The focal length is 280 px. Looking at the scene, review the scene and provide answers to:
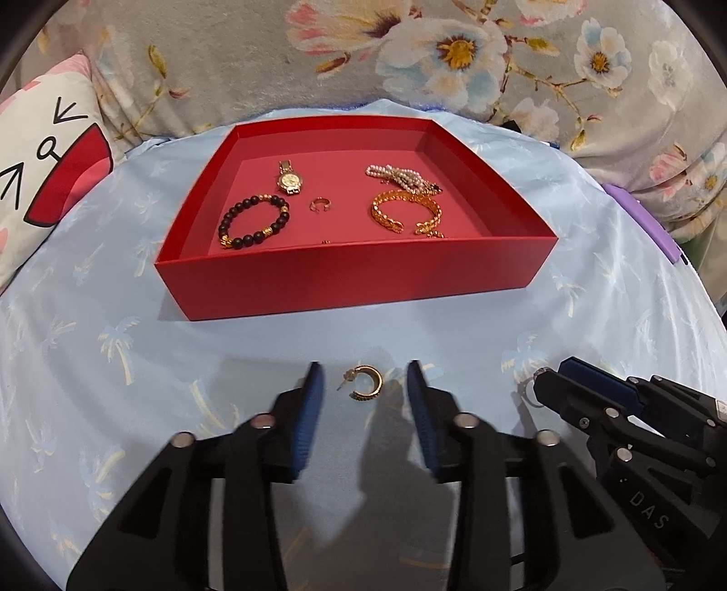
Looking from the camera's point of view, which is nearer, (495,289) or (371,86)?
(495,289)

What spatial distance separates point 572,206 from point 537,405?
0.32 metres

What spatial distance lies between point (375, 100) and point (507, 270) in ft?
1.27

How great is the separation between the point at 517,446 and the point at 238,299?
144mm

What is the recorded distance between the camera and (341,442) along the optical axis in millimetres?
114

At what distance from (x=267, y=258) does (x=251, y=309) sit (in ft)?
0.13

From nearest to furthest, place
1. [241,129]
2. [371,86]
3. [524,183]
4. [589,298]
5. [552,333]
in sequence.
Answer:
[552,333] → [589,298] → [241,129] → [524,183] → [371,86]

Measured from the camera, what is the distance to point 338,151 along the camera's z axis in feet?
1.01

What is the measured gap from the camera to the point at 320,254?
0.13 metres

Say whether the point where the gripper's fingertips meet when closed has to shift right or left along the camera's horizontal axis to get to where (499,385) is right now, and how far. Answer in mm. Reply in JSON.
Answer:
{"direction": "right", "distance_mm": 76}

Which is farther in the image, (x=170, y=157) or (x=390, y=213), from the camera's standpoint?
(x=170, y=157)

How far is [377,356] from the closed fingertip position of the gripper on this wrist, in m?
0.02

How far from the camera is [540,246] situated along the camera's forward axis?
154 millimetres

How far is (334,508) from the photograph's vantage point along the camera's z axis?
0.305 ft

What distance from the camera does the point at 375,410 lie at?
125 millimetres

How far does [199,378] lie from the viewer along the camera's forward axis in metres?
0.12

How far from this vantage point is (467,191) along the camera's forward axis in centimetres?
25.3

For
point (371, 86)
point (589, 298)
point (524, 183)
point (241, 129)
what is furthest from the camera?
point (371, 86)

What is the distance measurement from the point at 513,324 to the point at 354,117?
0.28 m

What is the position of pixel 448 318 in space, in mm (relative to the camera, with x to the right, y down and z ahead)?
(51, 14, 165)

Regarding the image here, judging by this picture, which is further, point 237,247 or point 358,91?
point 358,91

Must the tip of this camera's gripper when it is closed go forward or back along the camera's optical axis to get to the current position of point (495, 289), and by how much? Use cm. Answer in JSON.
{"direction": "forward", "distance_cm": 5.0}

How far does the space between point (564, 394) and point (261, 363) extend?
0.15 m

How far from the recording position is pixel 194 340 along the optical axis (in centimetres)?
13.9

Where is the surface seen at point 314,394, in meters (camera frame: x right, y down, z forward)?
(-0.019, 0.037, 0.100)

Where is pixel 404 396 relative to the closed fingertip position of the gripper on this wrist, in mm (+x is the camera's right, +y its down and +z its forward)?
(20, 15, 1)

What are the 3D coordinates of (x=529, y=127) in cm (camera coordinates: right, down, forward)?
(33.2, -33.6, 41.3)
